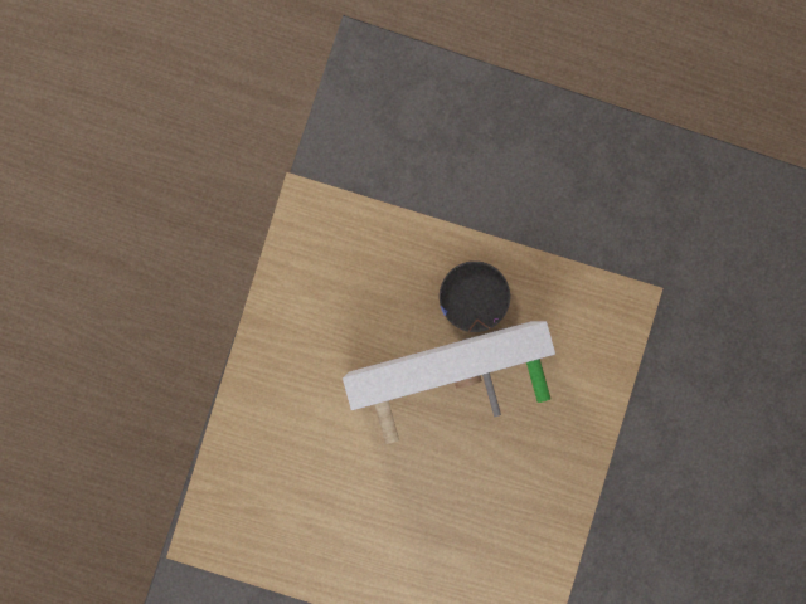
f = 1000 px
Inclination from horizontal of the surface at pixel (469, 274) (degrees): 0 degrees
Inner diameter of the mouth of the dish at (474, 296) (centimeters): 7.2 cm
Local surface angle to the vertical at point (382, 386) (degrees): 90 degrees
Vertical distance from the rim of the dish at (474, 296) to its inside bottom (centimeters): 1.1 cm
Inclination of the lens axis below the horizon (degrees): 89 degrees
